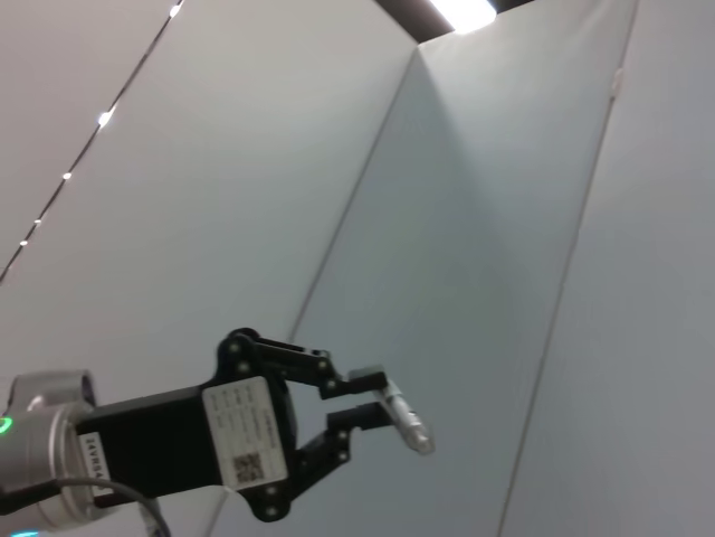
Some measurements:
Measured from the camera, pixel (x=450, y=269) is eighty-two centimetres away.
Pixel (x=589, y=114) appears at a camera distance of seventy-nine centimetres.
Pixel (x=641, y=439) sits fifty-five centimetres from the camera.
The distance between the lens and pixel (x=498, y=304) is seventy-four centimetres.
